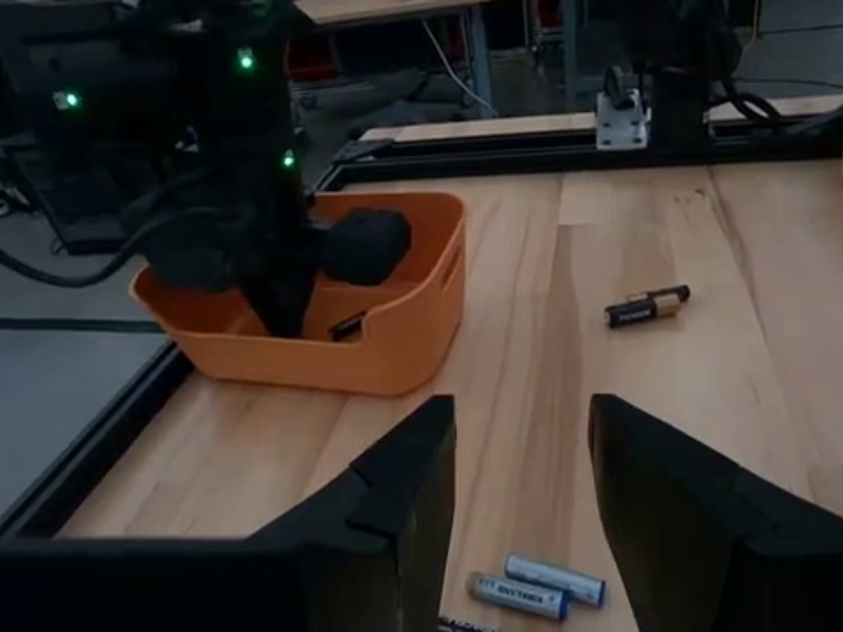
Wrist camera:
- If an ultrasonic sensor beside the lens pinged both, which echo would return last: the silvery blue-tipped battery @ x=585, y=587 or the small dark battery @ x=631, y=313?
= the small dark battery
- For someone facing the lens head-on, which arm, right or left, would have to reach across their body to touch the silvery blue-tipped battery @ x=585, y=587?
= right
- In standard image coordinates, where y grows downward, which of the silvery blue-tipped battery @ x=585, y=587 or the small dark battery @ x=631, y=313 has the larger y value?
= the silvery blue-tipped battery
